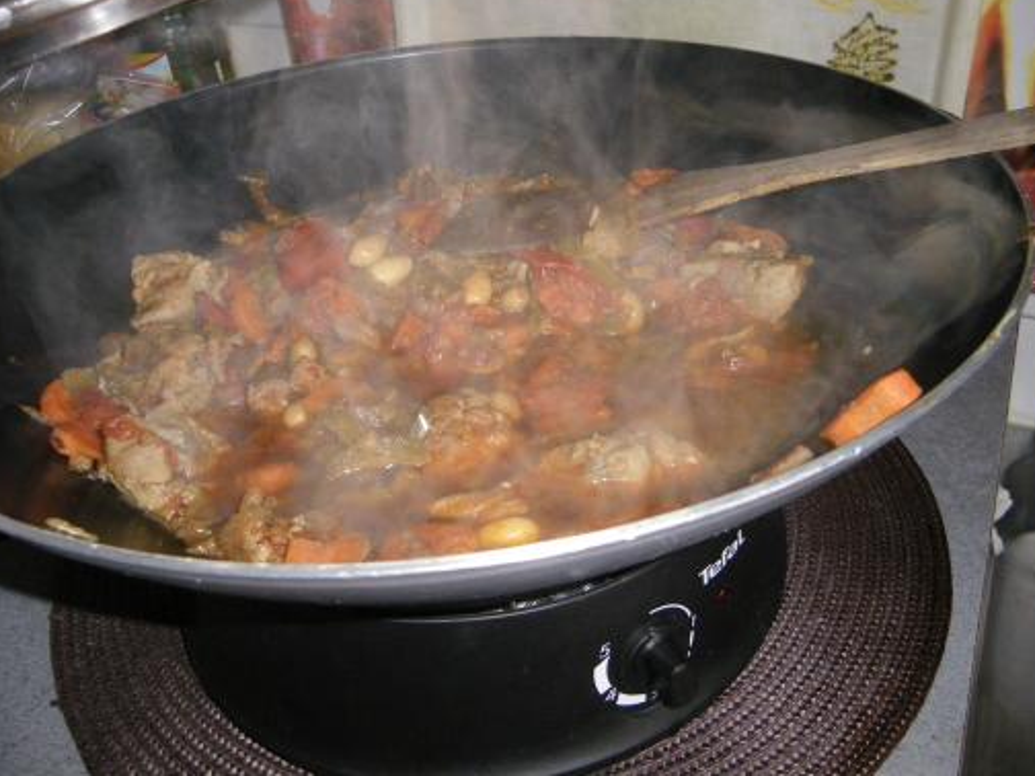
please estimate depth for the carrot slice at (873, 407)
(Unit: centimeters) Around 37.2 cm.
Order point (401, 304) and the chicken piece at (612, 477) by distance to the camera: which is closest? It's the chicken piece at (612, 477).
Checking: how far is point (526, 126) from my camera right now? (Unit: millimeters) It's about 534 mm away.
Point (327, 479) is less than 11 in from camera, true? Nope
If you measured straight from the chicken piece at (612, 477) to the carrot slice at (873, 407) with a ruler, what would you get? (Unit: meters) Straight line: 0.082 m.
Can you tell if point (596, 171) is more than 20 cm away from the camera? Yep
